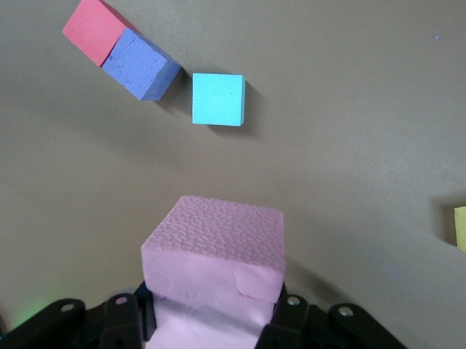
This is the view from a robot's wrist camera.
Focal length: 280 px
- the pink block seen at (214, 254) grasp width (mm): 57
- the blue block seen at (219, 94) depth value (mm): 335
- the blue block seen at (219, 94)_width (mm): 61
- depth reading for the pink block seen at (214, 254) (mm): 110
